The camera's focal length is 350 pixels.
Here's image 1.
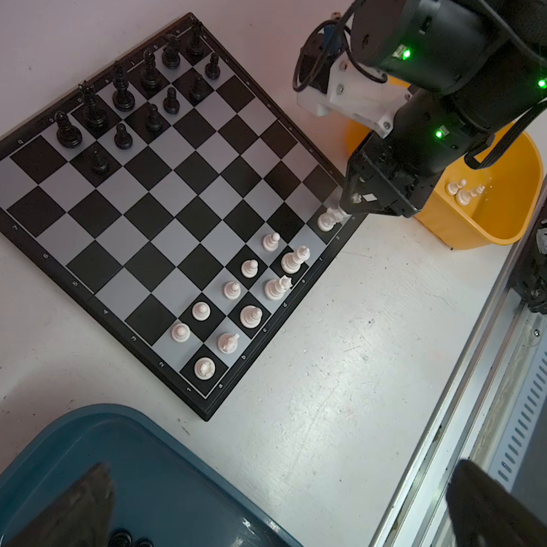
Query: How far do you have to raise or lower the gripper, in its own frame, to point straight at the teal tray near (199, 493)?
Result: 19.9 cm down
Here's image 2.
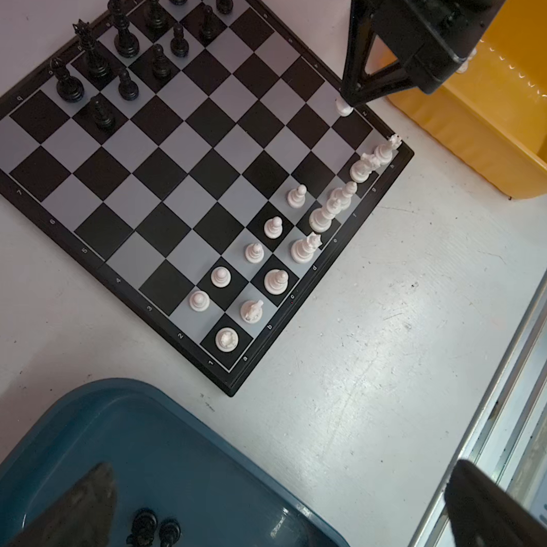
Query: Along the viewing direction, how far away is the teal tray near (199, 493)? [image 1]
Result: 30.4 cm
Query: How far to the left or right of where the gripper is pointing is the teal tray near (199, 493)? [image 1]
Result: 6.6 cm to the left
